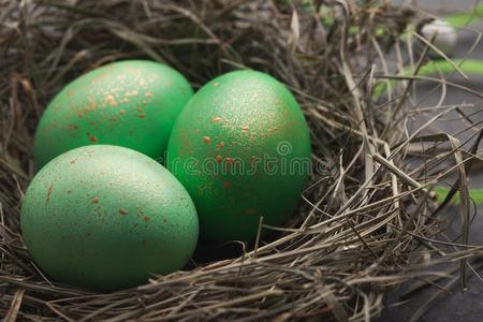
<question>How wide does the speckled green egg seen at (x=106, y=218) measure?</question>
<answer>44 millimetres.</answer>
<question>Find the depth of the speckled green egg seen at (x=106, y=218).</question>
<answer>310 millimetres.</answer>
